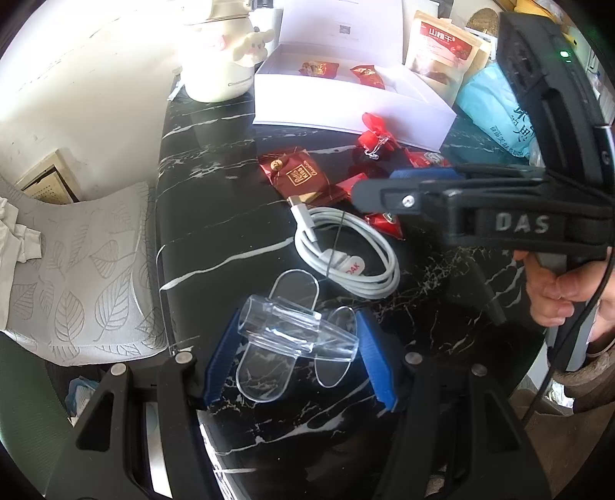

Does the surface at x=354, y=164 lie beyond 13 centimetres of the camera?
Yes
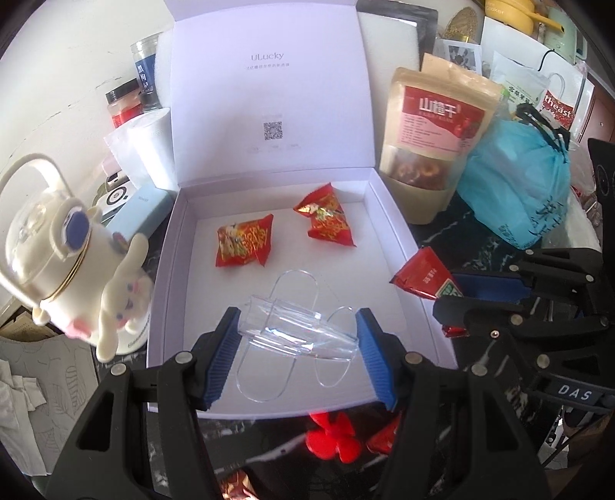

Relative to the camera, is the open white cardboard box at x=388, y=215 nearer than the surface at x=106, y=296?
No
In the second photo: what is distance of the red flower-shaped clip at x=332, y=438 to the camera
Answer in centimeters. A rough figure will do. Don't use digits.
Twelve centimetres
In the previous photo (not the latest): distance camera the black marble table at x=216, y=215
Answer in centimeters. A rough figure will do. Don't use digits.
Sixteen centimetres
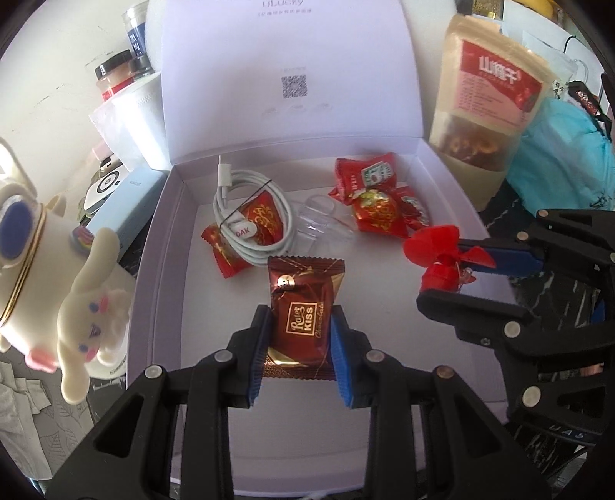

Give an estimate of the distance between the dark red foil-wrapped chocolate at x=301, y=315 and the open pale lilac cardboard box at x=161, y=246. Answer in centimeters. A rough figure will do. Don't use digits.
Eleven centimetres
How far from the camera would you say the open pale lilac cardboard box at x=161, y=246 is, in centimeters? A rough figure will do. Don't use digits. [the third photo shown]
Fourteen centimetres
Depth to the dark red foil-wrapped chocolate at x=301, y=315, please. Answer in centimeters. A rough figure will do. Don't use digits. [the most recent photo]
Eleven centimetres
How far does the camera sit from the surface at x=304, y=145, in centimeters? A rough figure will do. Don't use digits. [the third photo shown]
Seventeen centimetres
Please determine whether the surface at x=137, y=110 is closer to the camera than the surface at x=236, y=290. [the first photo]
No
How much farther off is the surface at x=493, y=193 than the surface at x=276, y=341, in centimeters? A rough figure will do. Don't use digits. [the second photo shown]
Thirteen centimetres
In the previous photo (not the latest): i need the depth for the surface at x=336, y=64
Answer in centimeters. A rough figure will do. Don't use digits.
Twenty centimetres
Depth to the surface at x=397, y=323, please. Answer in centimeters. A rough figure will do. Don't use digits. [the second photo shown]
Twenty centimetres
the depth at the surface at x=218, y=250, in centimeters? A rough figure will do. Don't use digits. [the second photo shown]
Twenty-three centimetres
